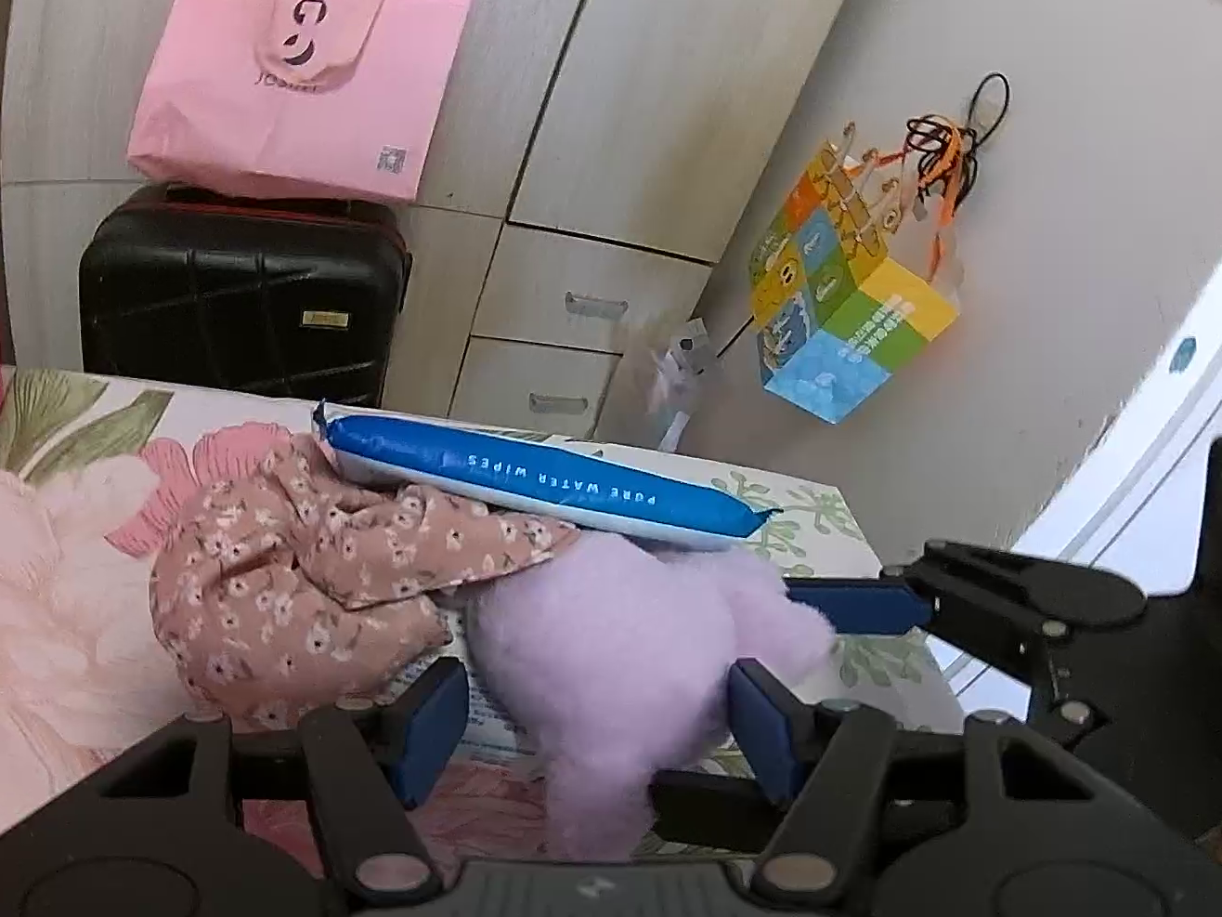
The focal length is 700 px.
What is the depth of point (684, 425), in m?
1.068
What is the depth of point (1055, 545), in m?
0.543
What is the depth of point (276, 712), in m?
0.122
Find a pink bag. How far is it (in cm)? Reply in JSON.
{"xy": [296, 72], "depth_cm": 53.6}
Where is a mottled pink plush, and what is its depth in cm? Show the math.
Pixel: (611, 648)
Endpoints: (522, 571), (705, 754)
Apparent size = √((705 − 522)² + (754 − 571)²) = 259 px
Actual size ≈ 5.8 cm
Distance = focal length × actual size / apparent size = 700 × 5.8 / 259 = 15.7 cm
